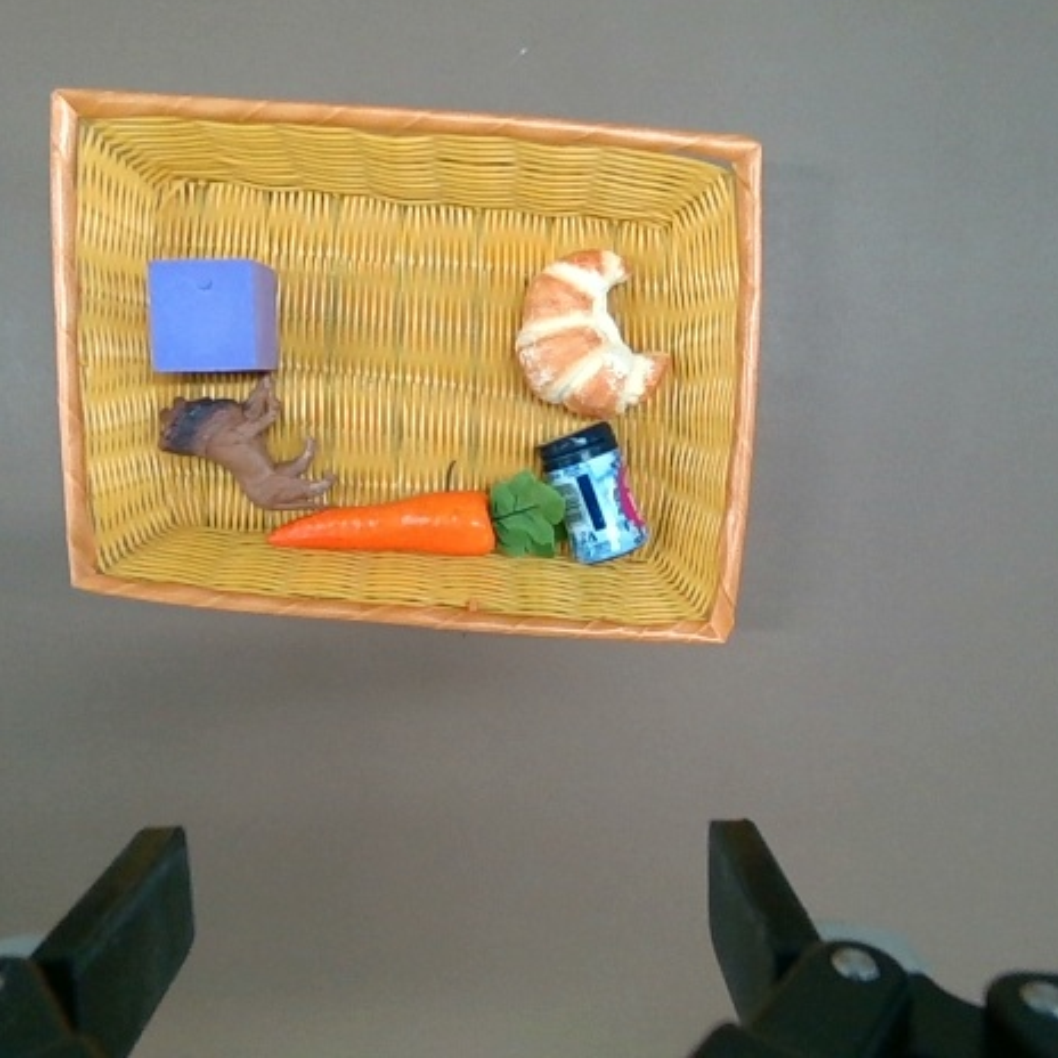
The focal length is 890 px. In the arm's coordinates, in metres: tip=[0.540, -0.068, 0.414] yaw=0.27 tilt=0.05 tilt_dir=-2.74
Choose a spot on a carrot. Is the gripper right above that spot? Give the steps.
Carrot: at (388, 523)
Going straight down, the gripper lands at: (517, 535)
Offset right in the picture ≈ -0.080 m
Offset up in the picture ≈ 0.008 m
Picture right, in the arm's axes = (cos(yaw), sin(yaw)) = (cos(0.27), sin(0.27)) = (0.964, 0.267)
Picture up, in the arm's axes = (-sin(yaw), cos(yaw)) = (-0.267, 0.964)
Move = offset right × picture right + offset up × picture up = -0.080 × (0.964, 0.267) + 0.008 × (-0.267, 0.964) = (-0.079, -0.014) m
New position = tip + move = (0.540, -0.068) + (-0.079, -0.014) = (0.461, -0.082) m
Distance to move = √((-0.079)² + (-0.014)²) = 0.080 m
Lined up (within 0.02 m)? 0.080 ≥ 0.02, so no
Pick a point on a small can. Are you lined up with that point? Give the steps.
Small can: at (596, 495)
Going straight down, the gripper lands at: (517, 535)
Offset right in the picture ≈ 0.047 m
Offset up in the picture ≈ 0.024 m
Picture right, in the arm's axes = (cos(yaw), sin(yaw)) = (cos(0.27), sin(0.27)) = (0.964, 0.267)
Picture up, in the arm's axes = (-sin(yaw), cos(yaw)) = (-0.267, 0.964)
Move = offset right × picture right + offset up × picture up = 0.047 × (0.964, 0.267) + 0.024 × (-0.267, 0.964) = (0.039, 0.036) m
New position = tip + move = (0.540, -0.068) + (0.039, 0.036) = (0.579, -0.032) m
Distance to move = √(0.039² + 0.036²) = 0.053 m
Lined up (within 0.02 m)? 0.053 ≥ 0.02, so no
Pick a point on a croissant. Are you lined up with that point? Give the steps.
Croissant: at (587, 336)
Going straight down, the gripper lands at: (517, 535)
Offset right in the picture ≈ 0.042 m
Offset up in the picture ≈ 0.118 m
Picture right, in the arm's axes = (cos(yaw), sin(yaw)) = (cos(0.27), sin(0.27)) = (0.964, 0.267)
Picture up, in the arm's axes = (-sin(yaw), cos(yaw)) = (-0.267, 0.964)
Move = offset right × picture right + offset up × picture up = 0.042 × (0.964, 0.267) + 0.118 × (-0.267, 0.964) = (0.009, 0.125) m
New position = tip + move = (0.540, -0.068) + (0.009, 0.125) = (0.549, 0.057) m
Distance to move = √(0.009² + 0.125²) = 0.125 m
Lined up (within 0.02 m)? 0.125 ≥ 0.02, so no
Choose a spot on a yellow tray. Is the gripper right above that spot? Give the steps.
Yellow tray: at (746, 375)
Going straight down, the gripper lands at: (517, 535)
Offset right in the picture ≈ 0.131 m
Offset up in the picture ≈ 0.094 m
Picture right, in the arm's axes = (cos(yaw), sin(yaw)) = (cos(0.27), sin(0.27)) = (0.964, 0.267)
Picture up, in the arm's axes = (-sin(yaw), cos(yaw)) = (-0.267, 0.964)
Move = offset right × picture right + offset up × picture up = 0.131 × (0.964, 0.267) + 0.094 × (-0.267, 0.964) = (0.101, 0.126) m
New position = tip + move = (0.540, -0.068) + (0.101, 0.126) = (0.641, 0.058) m
Distance to move = √(0.101² + 0.126²) = 0.161 m
Lined up (within 0.02 m)? 0.161 ≥ 0.02, so no
